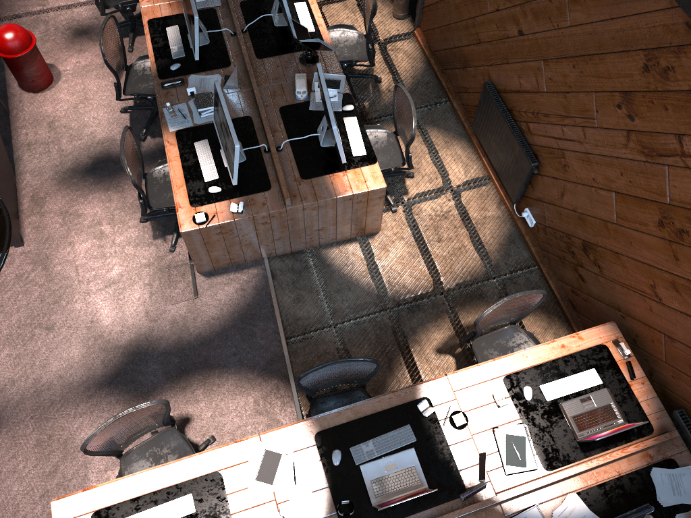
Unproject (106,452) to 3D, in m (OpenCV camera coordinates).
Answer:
(-1.57, 1.28, 3.95)

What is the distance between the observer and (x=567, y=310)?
5273 mm

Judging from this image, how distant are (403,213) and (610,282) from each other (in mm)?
1994

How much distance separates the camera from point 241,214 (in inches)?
192

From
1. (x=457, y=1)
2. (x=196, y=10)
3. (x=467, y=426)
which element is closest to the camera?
(x=467, y=426)

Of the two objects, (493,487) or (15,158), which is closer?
(493,487)

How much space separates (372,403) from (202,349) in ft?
5.59

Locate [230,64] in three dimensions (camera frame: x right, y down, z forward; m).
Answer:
(-1.09, -1.85, 5.67)

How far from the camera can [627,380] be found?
14.0 ft

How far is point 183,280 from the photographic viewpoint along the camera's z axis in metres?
5.38

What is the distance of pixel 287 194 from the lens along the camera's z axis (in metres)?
4.88

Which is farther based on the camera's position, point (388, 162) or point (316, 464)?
point (388, 162)

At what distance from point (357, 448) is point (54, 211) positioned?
376 centimetres

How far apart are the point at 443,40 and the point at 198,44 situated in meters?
2.60

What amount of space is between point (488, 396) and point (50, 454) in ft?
11.1

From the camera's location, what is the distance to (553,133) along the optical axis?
483 cm

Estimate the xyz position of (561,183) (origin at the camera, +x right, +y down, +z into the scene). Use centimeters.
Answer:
(177, -62, 491)

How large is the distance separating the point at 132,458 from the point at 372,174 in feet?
9.45

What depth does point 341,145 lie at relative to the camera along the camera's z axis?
4.90 metres

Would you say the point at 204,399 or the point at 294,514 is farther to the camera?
the point at 204,399

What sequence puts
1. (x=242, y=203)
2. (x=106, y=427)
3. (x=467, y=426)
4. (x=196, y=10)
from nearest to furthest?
(x=106, y=427), (x=467, y=426), (x=242, y=203), (x=196, y=10)

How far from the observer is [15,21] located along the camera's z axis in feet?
22.8

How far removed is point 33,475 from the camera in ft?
15.1
